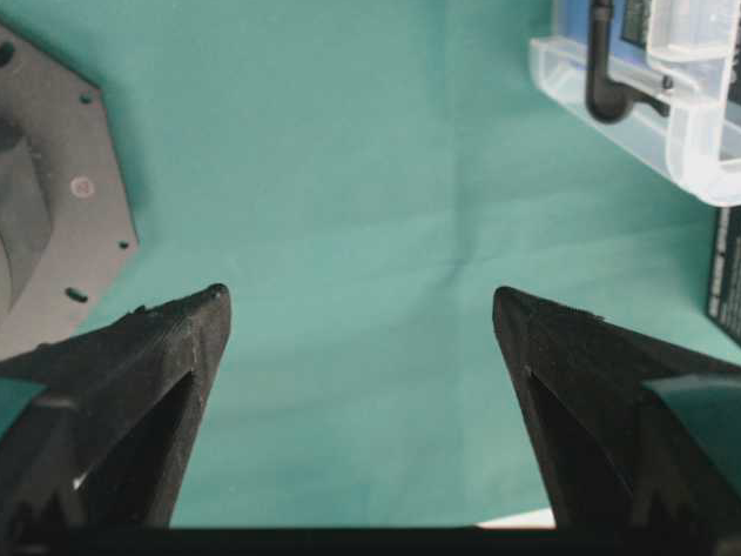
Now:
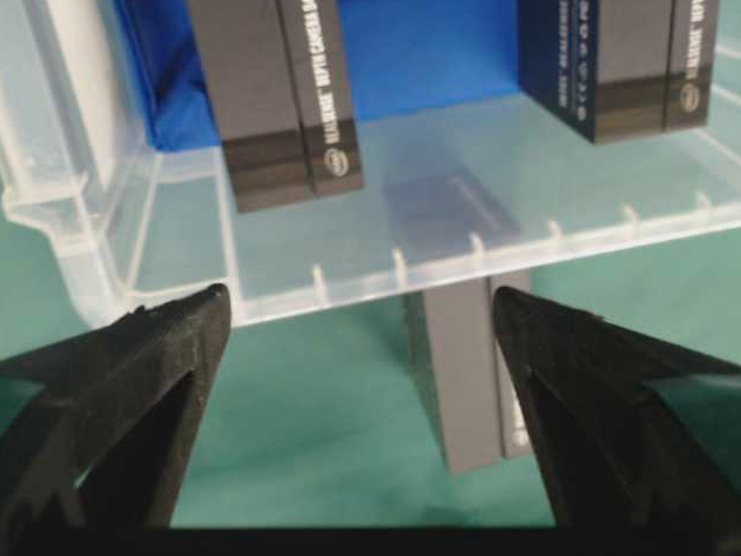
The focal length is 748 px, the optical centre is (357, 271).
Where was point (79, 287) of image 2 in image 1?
[692, 146]
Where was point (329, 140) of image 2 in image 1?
out of view
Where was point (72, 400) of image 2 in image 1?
on the gripper
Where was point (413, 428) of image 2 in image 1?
hidden
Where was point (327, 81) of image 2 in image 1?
out of view
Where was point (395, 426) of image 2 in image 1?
hidden
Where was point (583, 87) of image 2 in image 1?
out of view
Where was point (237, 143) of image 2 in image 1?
out of view
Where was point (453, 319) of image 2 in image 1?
out of view
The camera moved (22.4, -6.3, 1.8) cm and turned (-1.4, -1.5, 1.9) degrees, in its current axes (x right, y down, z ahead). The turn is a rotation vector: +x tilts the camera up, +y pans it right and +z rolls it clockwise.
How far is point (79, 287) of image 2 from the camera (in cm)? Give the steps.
Same point in image 1: (692, 146)
Lens distortion: small
Without the rotation = (692, 146) rotated by (1.4, 1.5, -1.9) degrees = (713, 114)
Shift in x = 713 − 79 = 634 px
Pixels from centre = 713 − 357 = 356 px
Depth = (focal length × move right − pixels from centre × move ahead) ÷ shift = (748 × 22.4 − 356 × 1.8) ÷ 634 = (16755.2 − 640.8) ÷ 634 = 16114.4 ÷ 634 = 25.4 cm
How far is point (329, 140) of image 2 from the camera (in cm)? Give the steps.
Same point in image 1: out of view, so can't triangulate
Depth by eye ≈ 29.4 cm
